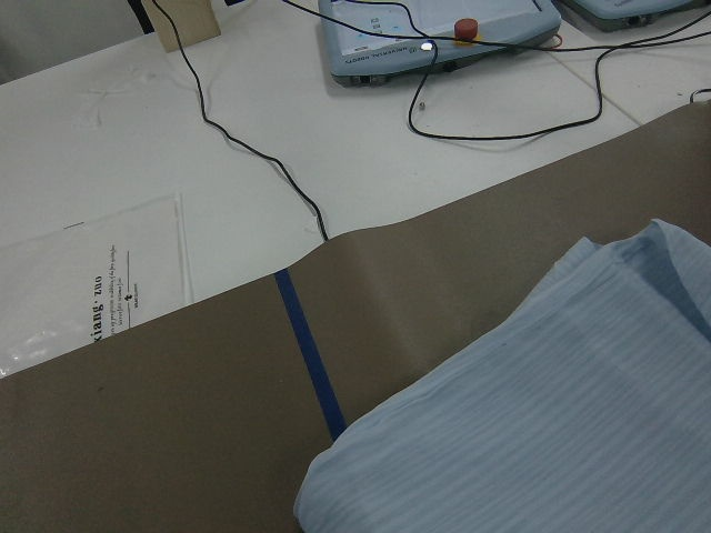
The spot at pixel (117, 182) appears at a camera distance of 0.63m.
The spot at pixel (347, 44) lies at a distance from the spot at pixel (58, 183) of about 0.41m.
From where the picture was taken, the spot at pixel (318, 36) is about 0.77m away.
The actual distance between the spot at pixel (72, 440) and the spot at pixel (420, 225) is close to 0.27m.
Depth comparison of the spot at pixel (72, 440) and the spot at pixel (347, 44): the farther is the spot at pixel (347, 44).
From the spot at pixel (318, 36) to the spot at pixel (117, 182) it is 0.36m.
